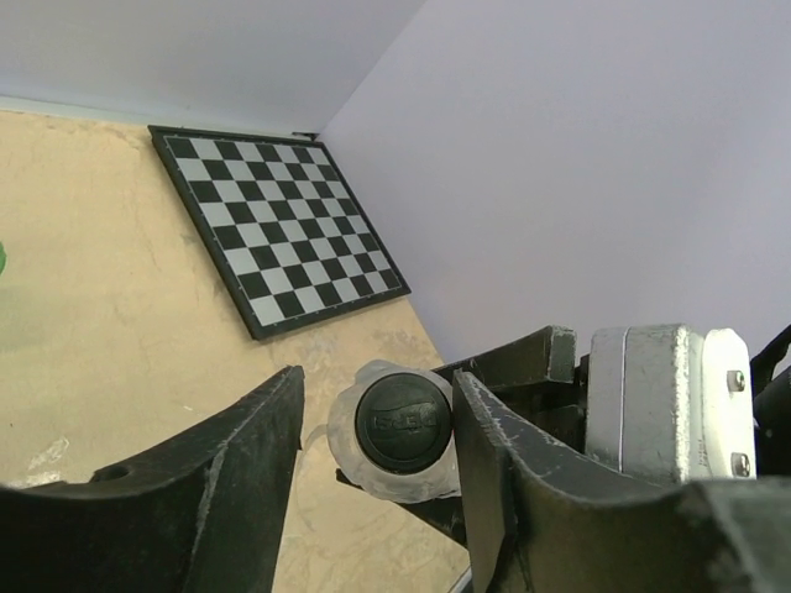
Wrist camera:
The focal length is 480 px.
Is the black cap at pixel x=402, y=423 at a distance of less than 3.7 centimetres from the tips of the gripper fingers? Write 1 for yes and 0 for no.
1
